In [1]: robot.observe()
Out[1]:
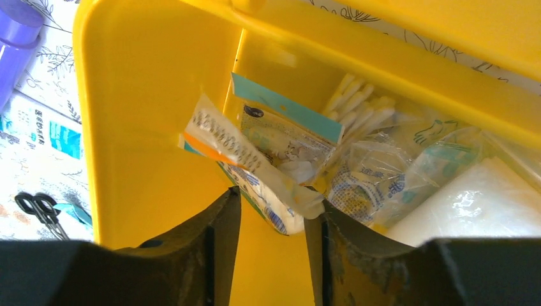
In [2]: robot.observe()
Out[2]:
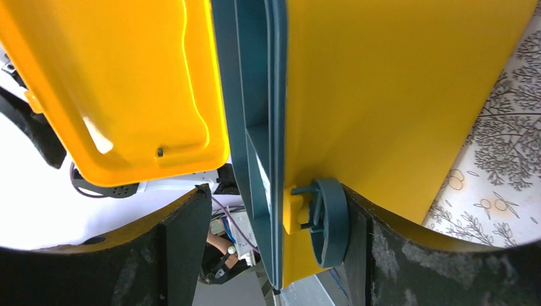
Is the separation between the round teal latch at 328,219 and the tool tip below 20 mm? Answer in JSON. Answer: {"value": false}
